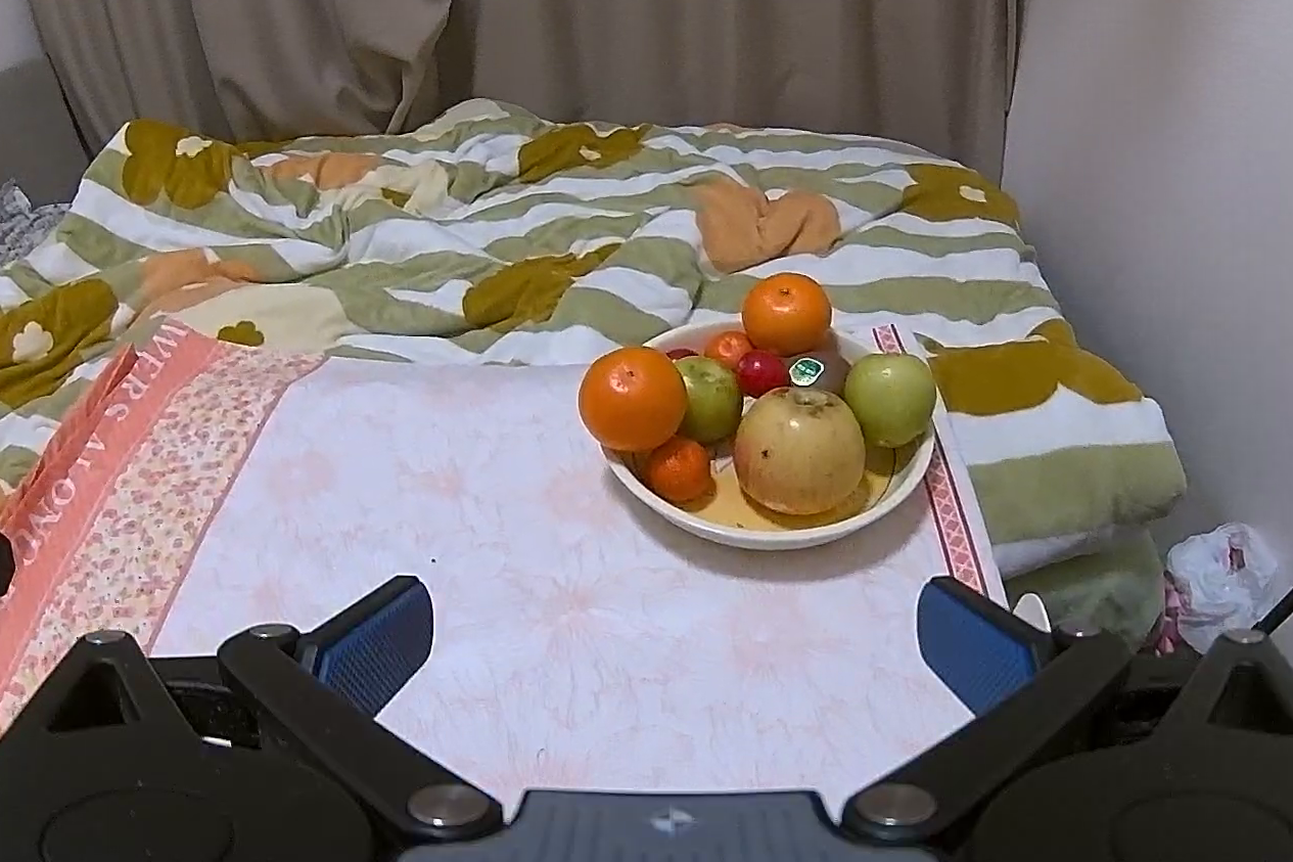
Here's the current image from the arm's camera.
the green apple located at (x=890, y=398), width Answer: 5.3 cm
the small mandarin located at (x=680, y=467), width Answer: 3.8 cm
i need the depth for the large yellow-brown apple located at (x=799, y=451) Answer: 39.2 cm
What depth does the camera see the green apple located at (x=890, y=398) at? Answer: 41.5 cm
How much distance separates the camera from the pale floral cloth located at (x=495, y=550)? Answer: 41.5 cm
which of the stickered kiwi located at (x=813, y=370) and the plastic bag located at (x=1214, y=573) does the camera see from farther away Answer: the plastic bag
